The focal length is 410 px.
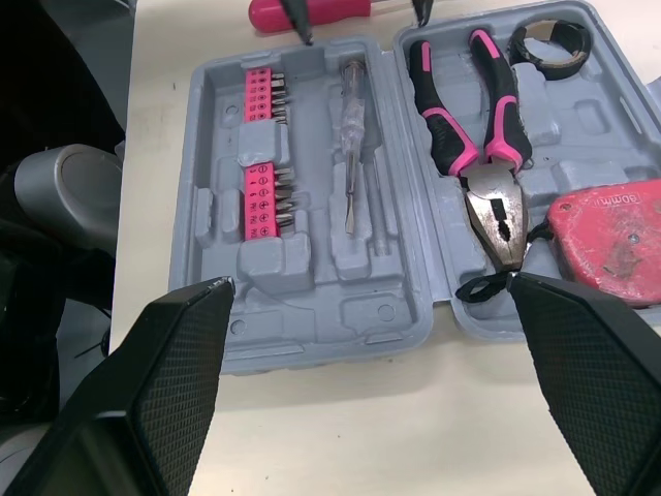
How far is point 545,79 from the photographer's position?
233mm

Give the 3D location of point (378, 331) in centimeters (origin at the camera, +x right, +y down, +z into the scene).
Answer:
(2.1, 3.5, 18.6)

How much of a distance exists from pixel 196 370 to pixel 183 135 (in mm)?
214

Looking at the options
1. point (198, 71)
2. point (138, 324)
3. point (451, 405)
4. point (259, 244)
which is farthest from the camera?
point (198, 71)

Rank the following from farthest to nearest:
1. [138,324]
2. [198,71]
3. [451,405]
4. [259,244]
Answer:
1. [198,71]
2. [259,244]
3. [451,405]
4. [138,324]

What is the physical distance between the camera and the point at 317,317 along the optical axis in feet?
0.625

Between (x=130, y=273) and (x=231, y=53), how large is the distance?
0.562 feet

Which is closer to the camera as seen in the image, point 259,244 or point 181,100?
point 259,244

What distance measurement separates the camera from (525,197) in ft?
0.637

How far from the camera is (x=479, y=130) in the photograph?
0.738 ft

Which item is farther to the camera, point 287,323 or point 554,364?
point 287,323

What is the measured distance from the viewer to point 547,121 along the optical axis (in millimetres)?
212

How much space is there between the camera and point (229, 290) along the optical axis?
10.0 centimetres

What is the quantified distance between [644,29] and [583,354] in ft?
0.925

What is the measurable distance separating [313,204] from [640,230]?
0.149 m

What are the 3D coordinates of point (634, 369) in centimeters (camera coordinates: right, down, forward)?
(4.5, 1.7, 6.0)

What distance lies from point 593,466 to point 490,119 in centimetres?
18.5

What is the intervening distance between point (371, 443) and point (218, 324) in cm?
10.9

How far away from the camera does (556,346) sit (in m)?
0.081

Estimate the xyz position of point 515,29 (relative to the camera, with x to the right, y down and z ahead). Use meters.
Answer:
(0.113, -0.137, 0.247)

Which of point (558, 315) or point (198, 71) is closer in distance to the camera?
point (558, 315)

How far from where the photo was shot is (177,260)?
19.7 cm

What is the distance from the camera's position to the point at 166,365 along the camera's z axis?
63 millimetres
